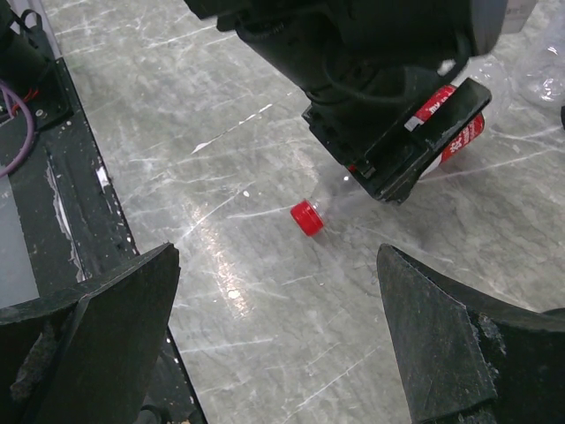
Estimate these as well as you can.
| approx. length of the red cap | 0.031 m |
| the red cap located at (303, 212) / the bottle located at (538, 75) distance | 0.286 m |
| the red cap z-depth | 0.313 m |
